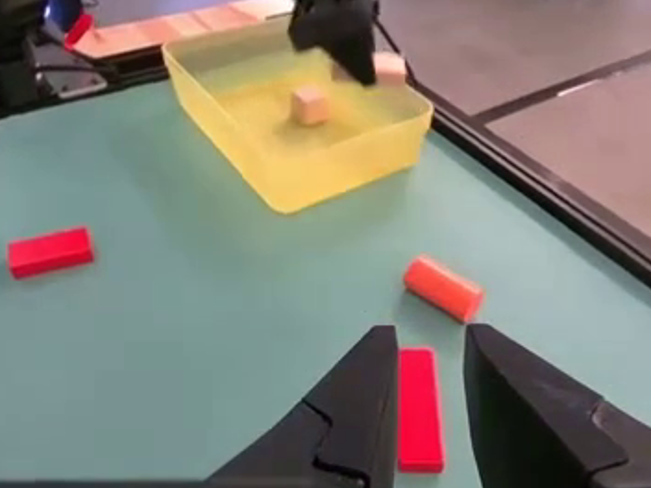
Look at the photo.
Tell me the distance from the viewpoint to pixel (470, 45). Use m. 2.882
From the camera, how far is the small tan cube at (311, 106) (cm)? 65.9
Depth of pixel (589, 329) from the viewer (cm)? 47.2
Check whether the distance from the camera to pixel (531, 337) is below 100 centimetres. yes
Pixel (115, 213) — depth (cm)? 56.5
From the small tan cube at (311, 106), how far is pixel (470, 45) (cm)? 247.5
